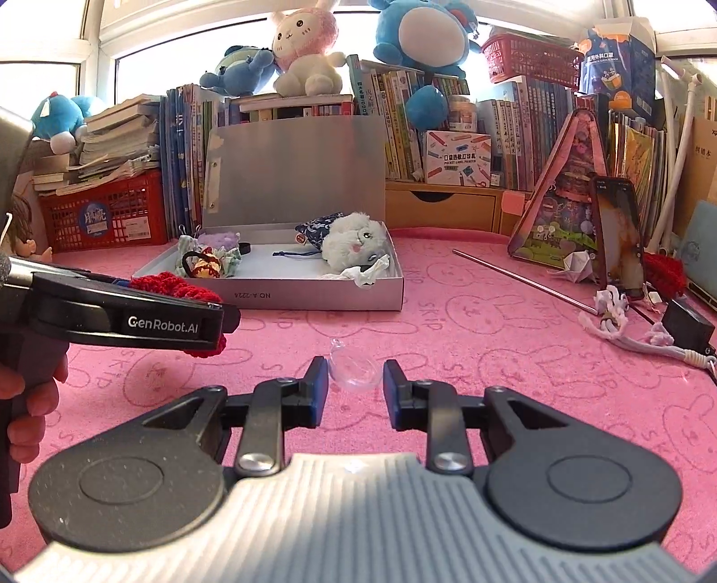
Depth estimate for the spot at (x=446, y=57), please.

around 517 millimeters

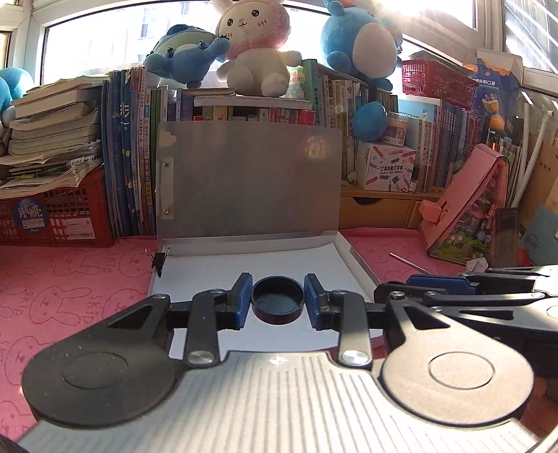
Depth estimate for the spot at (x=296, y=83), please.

around 466 millimeters

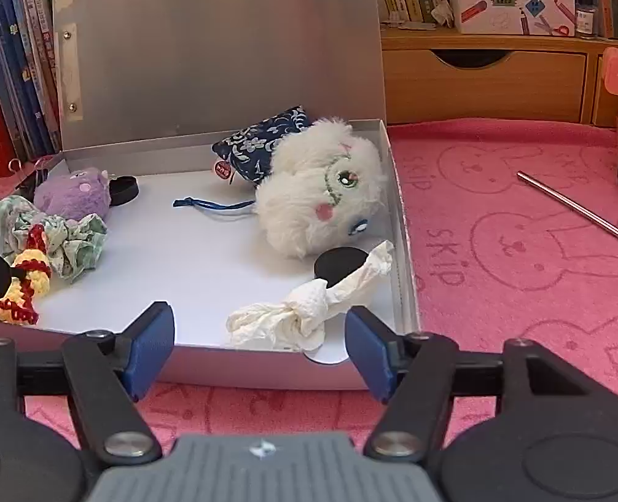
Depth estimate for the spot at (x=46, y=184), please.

around 319 millimeters

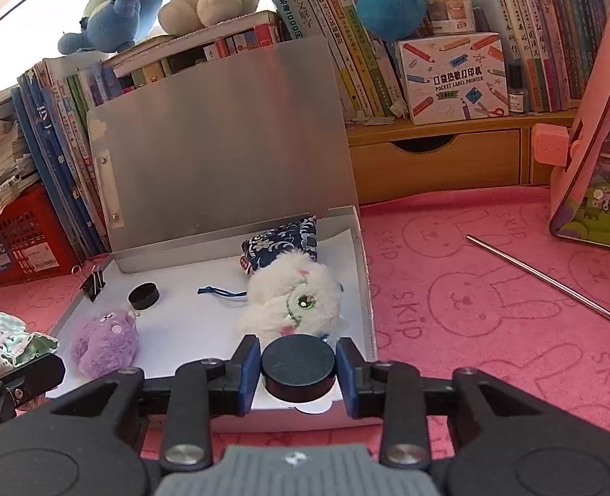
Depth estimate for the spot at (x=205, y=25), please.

around 378 millimeters

